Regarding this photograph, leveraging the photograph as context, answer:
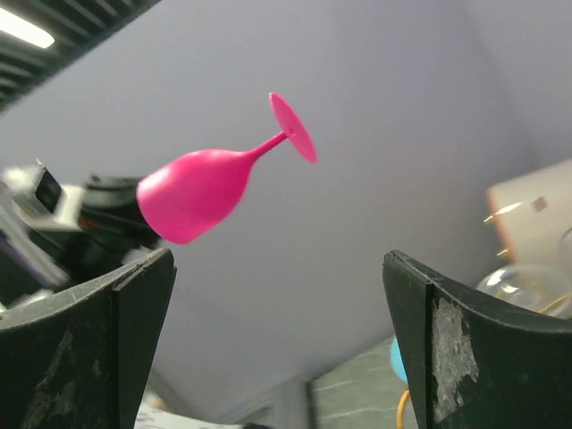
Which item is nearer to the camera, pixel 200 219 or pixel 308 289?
pixel 200 219

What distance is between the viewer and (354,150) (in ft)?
2.487

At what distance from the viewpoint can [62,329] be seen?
0.074 metres

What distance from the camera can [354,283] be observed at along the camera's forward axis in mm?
831

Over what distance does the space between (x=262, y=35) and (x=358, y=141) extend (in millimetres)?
292

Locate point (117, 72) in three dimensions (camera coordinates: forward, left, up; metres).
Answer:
(0.715, 0.360, 0.286)

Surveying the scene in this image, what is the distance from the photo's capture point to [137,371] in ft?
0.353

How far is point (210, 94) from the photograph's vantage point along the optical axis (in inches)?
28.59

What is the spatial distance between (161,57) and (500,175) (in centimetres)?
77.0

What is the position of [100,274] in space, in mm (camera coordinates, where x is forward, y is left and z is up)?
(450, 248, -81)

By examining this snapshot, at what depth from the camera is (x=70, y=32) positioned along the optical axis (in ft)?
9.262

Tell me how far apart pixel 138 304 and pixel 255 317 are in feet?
2.540

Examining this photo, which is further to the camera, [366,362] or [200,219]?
[366,362]

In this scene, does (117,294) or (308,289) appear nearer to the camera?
(117,294)

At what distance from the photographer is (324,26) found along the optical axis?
699mm

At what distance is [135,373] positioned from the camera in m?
0.106

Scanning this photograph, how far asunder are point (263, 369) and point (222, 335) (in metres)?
0.137
